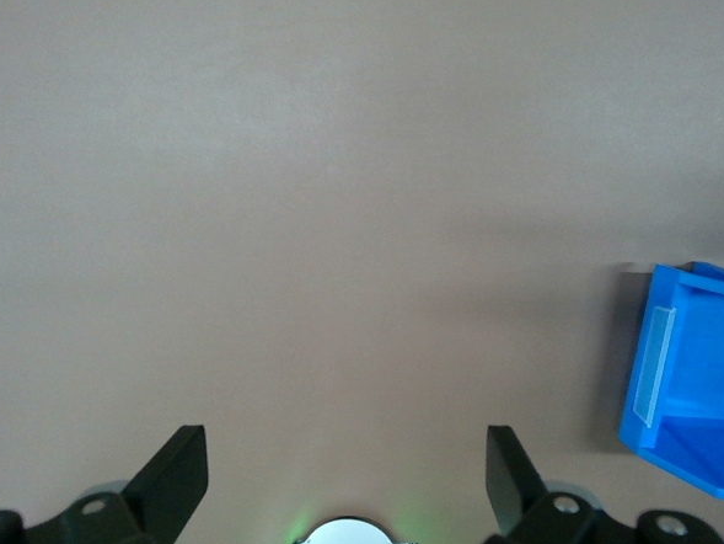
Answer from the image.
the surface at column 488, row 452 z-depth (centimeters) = 15
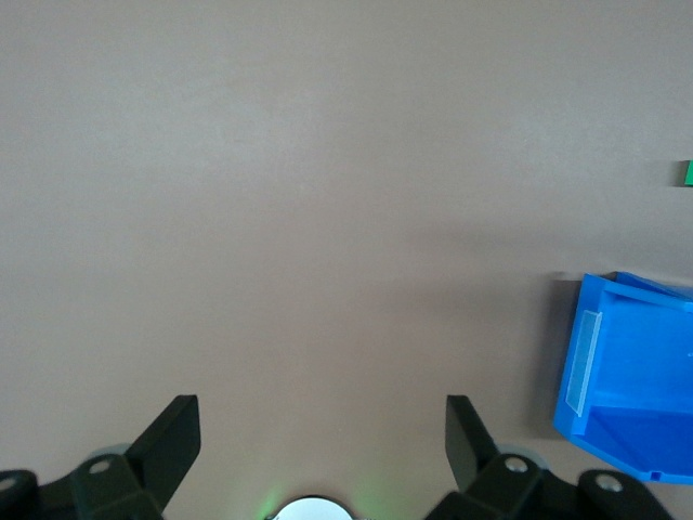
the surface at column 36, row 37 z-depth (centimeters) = 58
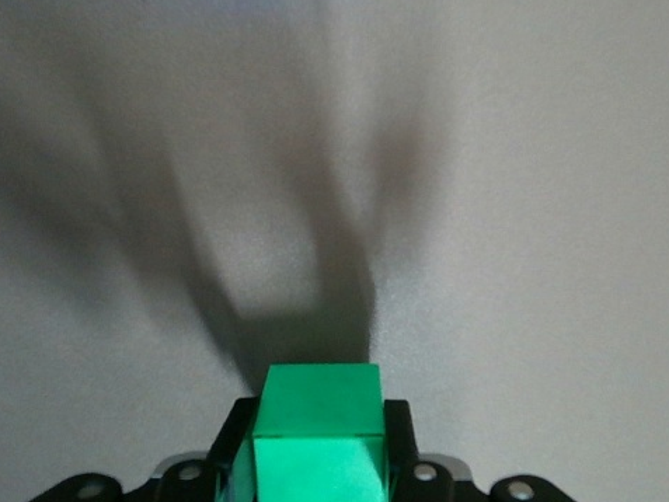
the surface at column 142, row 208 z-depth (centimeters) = 15
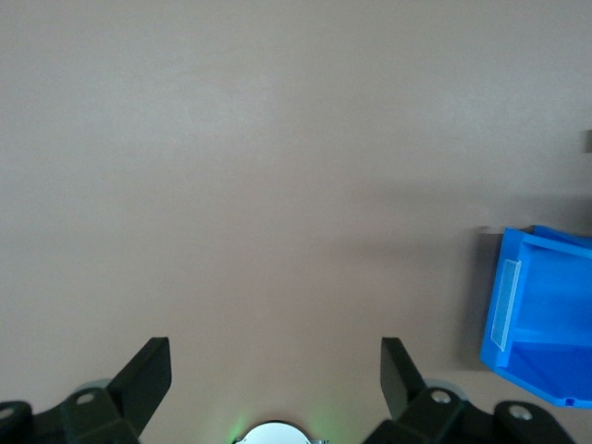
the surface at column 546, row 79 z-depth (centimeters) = 56
